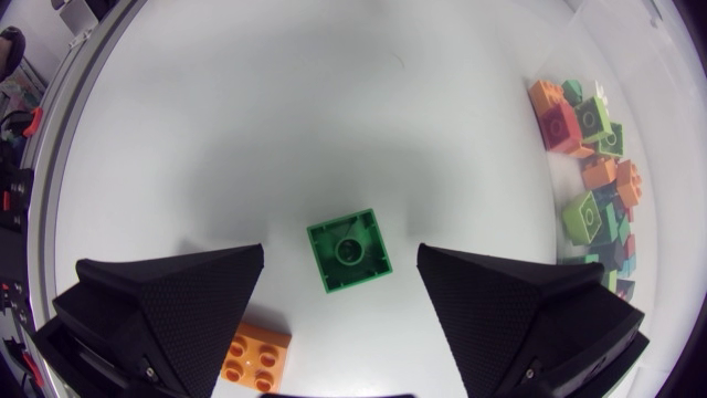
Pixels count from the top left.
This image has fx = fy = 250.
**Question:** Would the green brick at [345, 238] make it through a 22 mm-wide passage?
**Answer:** nope

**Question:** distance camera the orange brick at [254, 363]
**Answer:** approximately 95 mm

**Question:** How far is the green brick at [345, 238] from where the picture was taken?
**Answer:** approximately 113 mm

